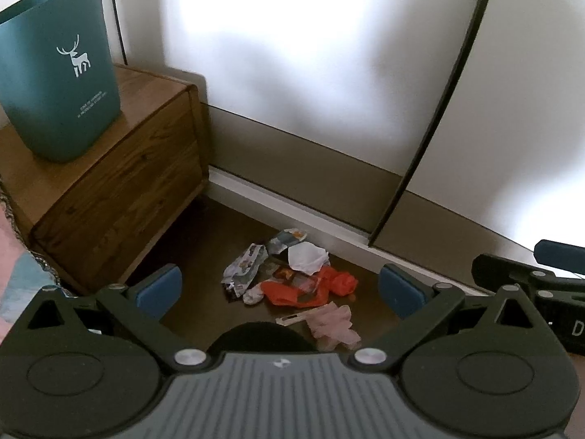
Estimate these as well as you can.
less depth (the white paper wad vs the teal bin): The teal bin
estimated width of the white paper wad: 13.7 centimeters
Euclidean distance the pink tissue located at [333, 324] to the orange plastic bag located at [339, 282]: 14.9 centimeters
closer: the wooden nightstand or the orange plastic bag: The wooden nightstand
